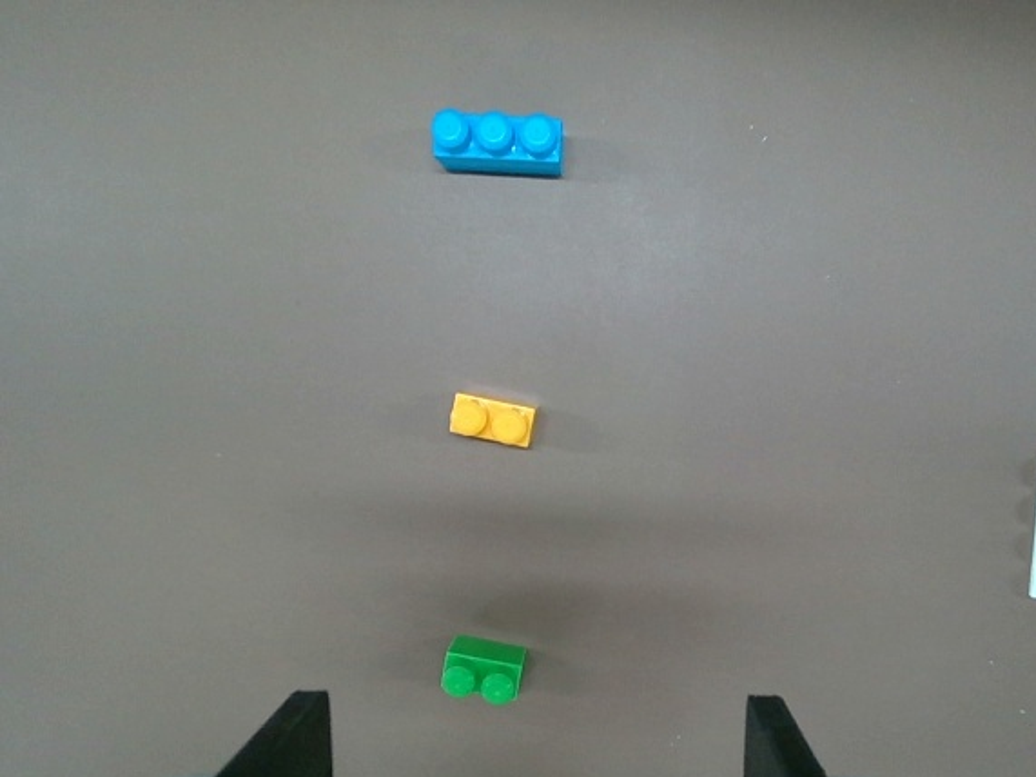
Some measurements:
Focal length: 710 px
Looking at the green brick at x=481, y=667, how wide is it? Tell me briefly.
Measured across, the green brick at x=481, y=667 comes to 4.2 centimetres.
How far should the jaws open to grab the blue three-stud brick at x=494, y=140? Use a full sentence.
The span of the blue three-stud brick at x=494, y=140 from edge to edge is 4.5 centimetres.
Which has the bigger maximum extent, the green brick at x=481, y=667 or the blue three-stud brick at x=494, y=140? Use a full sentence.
The bigger of the two, the green brick at x=481, y=667 or the blue three-stud brick at x=494, y=140, is the blue three-stud brick.
